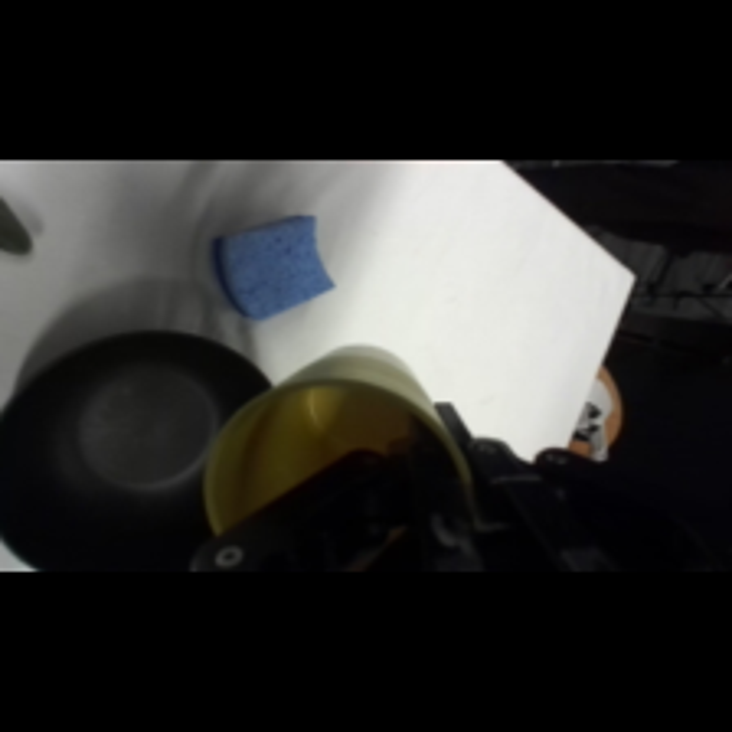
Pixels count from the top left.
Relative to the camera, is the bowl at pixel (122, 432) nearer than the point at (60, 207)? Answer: nope
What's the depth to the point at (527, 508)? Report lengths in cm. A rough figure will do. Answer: 9
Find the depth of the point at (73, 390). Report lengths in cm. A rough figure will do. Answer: 26
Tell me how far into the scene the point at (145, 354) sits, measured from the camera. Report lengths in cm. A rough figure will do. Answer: 27
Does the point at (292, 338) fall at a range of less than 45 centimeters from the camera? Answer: yep
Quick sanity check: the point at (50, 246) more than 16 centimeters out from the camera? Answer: yep
